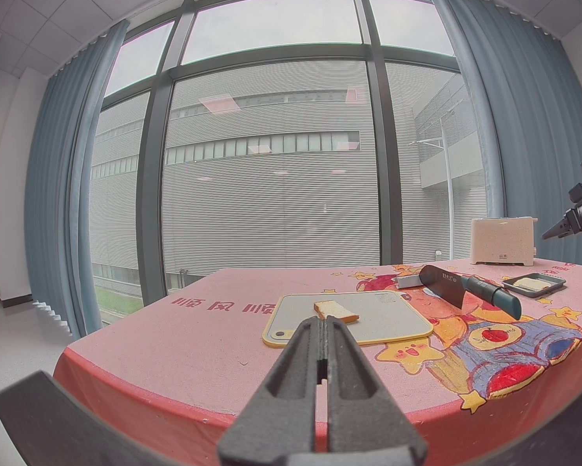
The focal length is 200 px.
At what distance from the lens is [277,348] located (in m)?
0.26

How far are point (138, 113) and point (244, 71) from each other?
2.935ft

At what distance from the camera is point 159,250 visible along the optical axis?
1293 millimetres

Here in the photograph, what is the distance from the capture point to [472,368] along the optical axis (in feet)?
0.50

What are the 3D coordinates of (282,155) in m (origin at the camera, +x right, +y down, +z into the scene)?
(-0.056, -0.453, 1.145)

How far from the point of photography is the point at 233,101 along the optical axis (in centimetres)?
116.7

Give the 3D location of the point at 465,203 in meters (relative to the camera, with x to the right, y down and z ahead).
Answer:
(1.017, -0.156, 0.933)

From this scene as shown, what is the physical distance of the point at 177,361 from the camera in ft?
0.75

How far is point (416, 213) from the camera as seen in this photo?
0.99 m

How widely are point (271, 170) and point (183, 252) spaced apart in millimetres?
780

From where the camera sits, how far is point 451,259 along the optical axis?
971 mm

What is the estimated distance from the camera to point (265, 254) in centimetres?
120.3

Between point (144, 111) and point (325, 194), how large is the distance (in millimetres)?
1512

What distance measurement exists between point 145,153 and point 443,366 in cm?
160.1

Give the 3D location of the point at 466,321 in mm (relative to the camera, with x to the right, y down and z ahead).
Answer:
(278, 152, 247)

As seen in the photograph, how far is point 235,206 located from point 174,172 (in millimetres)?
526

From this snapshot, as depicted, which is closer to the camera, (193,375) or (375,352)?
(193,375)

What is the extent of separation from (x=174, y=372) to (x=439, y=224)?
4.118 feet

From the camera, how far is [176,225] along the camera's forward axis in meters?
1.28

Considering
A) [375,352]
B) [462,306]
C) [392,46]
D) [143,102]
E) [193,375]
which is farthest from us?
[143,102]

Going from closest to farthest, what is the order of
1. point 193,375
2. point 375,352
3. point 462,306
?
point 193,375 → point 375,352 → point 462,306

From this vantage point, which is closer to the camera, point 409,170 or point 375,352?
point 375,352

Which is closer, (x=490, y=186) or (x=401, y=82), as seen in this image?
(x=490, y=186)
